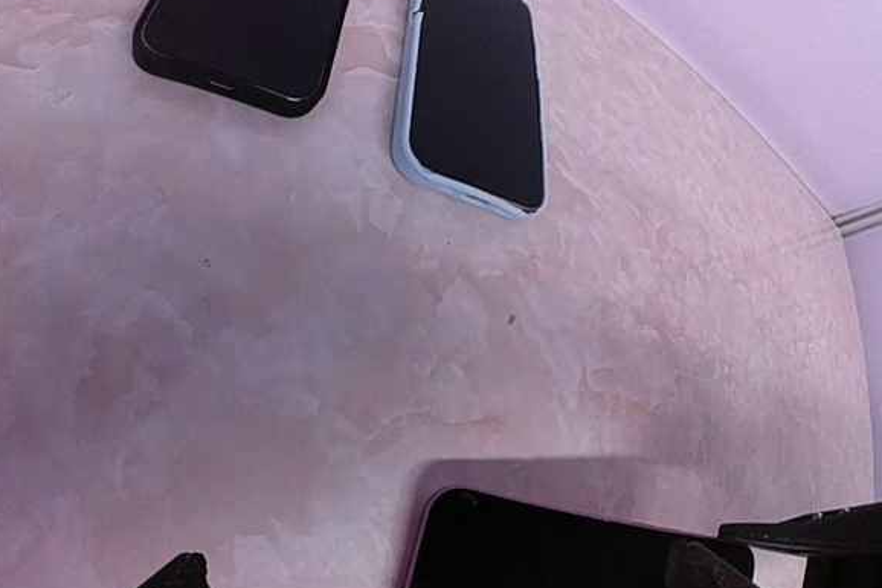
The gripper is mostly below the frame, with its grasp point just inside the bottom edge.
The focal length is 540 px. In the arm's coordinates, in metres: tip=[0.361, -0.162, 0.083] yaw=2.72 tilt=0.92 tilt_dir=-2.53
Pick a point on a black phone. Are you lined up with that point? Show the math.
Black phone: pixel (241, 26)
Going straight down, the gripper lands at: (303, 543)
Offset right in the image ≈ -0.042 m
Offset up in the image ≈ 0.176 m
Image right, in the arm's axes = (cos(yaw), sin(yaw)) = (cos(2.72), sin(2.72)) = (-0.912, 0.409)
Image up, in the arm's axes = (-sin(yaw), cos(yaw)) = (-0.409, -0.912)
Move = offset right × image right + offset up × image up = -0.042 × (-0.912, 0.409) + 0.176 × (-0.409, -0.912) = (-0.034, -0.178) m
Goal = tip + move = (0.361, -0.162) + (-0.034, -0.178) = (0.327, -0.340) m
Distance to move = √((-0.034)² + (-0.178)²) = 0.181 m
Lined up (within 0.02 m)? 0.181 ≥ 0.02, so no
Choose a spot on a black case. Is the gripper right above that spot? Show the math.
Black case: pixel (263, 92)
Going straight down, the gripper lands at: (303, 543)
Offset right in the image ≈ -0.029 m
Offset up in the image ≈ 0.149 m
Image right, in the arm's axes = (cos(yaw), sin(yaw)) = (cos(2.72), sin(2.72)) = (-0.912, 0.409)
Image up, in the arm's axes = (-sin(yaw), cos(yaw)) = (-0.409, -0.912)
Move = offset right × image right + offset up × image up = -0.029 × (-0.912, 0.409) + 0.149 × (-0.409, -0.912) = (-0.034, -0.148) m
Goal = tip + move = (0.361, -0.162) + (-0.034, -0.148) = (0.327, -0.310) m
Distance to move = √((-0.034)² + (-0.148)²) = 0.152 m
Lined up (within 0.02 m)? 0.152 ≥ 0.02, so no
